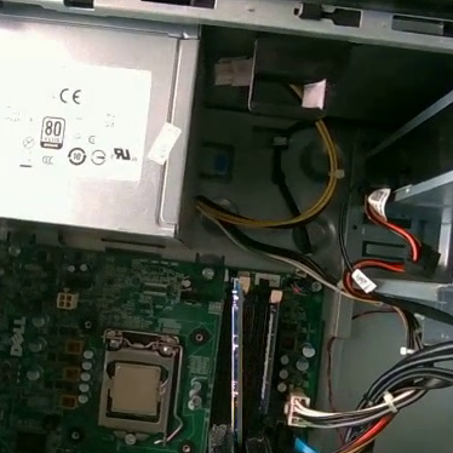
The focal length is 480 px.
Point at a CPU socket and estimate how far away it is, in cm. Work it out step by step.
Location: (142, 367)
Edges: (136, 433), (144, 334)
Size in the image = √((144 − 136)² + (433 − 334)²) = 99 px
True size ≈ 6.5 cm
Distance from the camera = focal length × true size ÷ size in the image = 480 × 6.5 ÷ 99 = 31.5 cm
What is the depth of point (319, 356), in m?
0.33
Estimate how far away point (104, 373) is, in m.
0.32
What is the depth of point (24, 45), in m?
0.18
